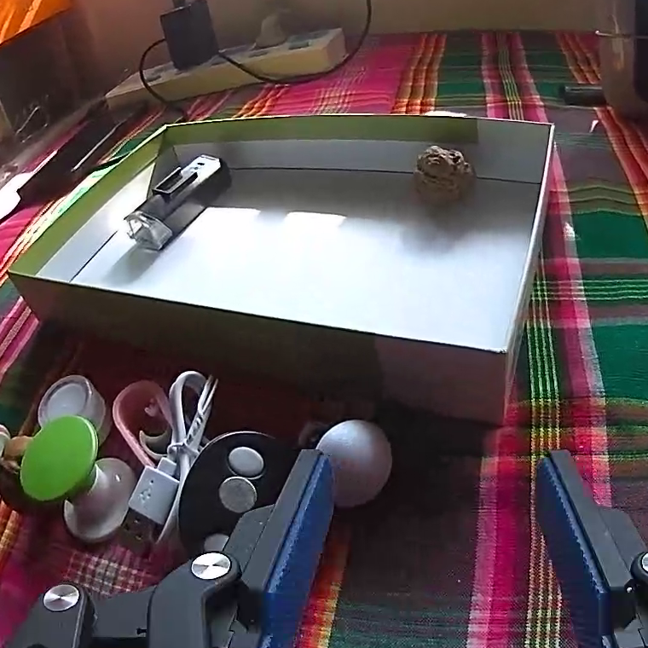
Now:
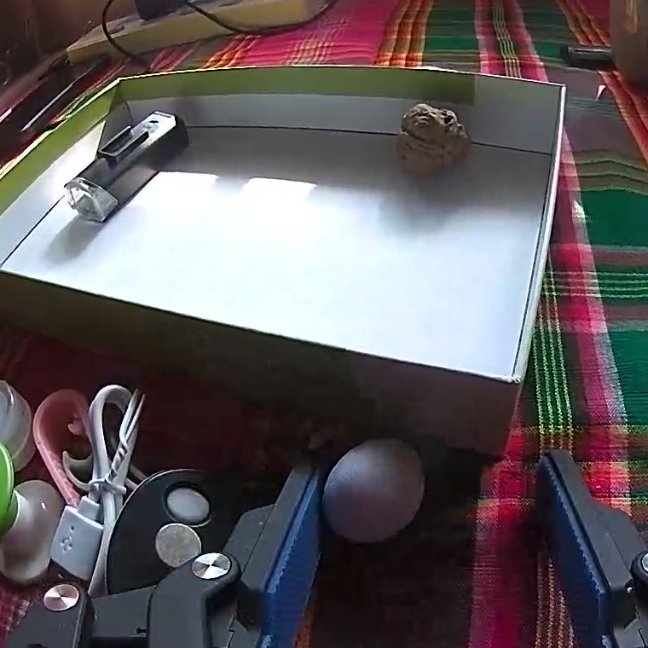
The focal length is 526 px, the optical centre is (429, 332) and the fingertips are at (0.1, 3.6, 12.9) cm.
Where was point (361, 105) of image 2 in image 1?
[381, 147]
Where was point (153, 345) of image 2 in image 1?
[213, 343]
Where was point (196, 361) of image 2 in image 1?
[252, 352]
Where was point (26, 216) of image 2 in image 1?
[89, 243]
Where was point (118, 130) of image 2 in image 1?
[169, 171]
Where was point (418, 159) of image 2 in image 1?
[431, 192]
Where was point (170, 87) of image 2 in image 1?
[211, 133]
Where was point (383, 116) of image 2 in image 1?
[400, 157]
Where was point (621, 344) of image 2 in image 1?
[602, 336]
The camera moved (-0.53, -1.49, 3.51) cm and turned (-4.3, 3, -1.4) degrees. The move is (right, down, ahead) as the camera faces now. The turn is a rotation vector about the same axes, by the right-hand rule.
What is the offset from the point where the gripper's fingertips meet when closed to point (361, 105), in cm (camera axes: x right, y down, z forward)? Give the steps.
Match in image 1: (381, 147)
Lens distortion: too large to triangulate
Estimated depth ≈ 22.3 cm
Right of the camera ≈ -3.1 cm
Down from the camera ≈ -10.4 cm
Offset = (right, down, depth) - fingertips = (-3.1, -10.4, 22.3) - (0.1, 3.6, 12.9) = (-3.2, -14.0, 9.4) cm
Is that point where the fingertips would close? no
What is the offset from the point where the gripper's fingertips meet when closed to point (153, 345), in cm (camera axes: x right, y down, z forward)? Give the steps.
Match in image 1: (213, 343)
Lens distortion: noticeable, but triangulation still works here
With the camera's turn undone = (213, 343) rotated by (4.3, -3, 1.4) degrees = (180, 298)
Disparity in y = 298 - 345 = -47 px
Pixels from centre = 298 - 332 = -34 px
Depth = (focal length · move down - pixels from centre · move ahead) / disparity = (526 · (-1.49) - (-34) · 3.51) / (-47) = (-783.74 - (-119.34)) / (-47) = -664.4 / (-47) = 14.1 cm
Right of the camera ≈ -8.2 cm
Down from the camera ≈ 0.4 cm
Offset = (right, down, depth) - fingertips = (-8.2, 0.4, 14.1) - (0.1, 3.6, 12.9) = (-8.3, -3.2, 1.2) cm
Is that point where the fingertips would close? no
